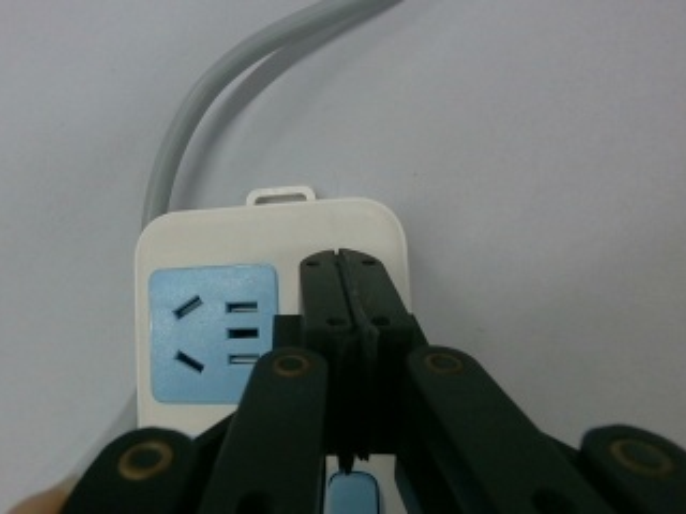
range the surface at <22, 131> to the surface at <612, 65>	196 mm
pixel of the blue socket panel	<211, 333>
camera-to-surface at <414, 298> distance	141 mm
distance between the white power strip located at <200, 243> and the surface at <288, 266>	24 mm
